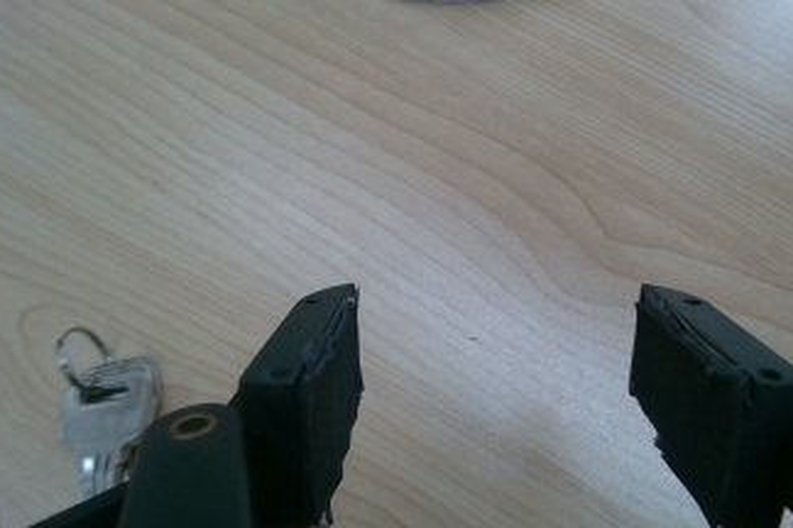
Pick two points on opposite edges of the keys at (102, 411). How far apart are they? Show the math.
Real span ~ 2.5 cm
Opposite edges: (61, 413), (156, 410)
Span in the image = sqrt((156 - 61)**2 + (413 - 410)**2) = 95 px
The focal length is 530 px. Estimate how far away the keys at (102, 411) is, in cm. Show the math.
Depth = focal length * real span / span in the image = 530 * 2.5 / 95 = 13.9 cm
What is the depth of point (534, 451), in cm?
15.2
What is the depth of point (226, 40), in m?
0.207
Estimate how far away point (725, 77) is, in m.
0.197
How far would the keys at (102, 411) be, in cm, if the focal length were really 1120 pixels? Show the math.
Depth = focal length * real span / span in the image = 1120 * 2.5 / 95 = 29.5 cm
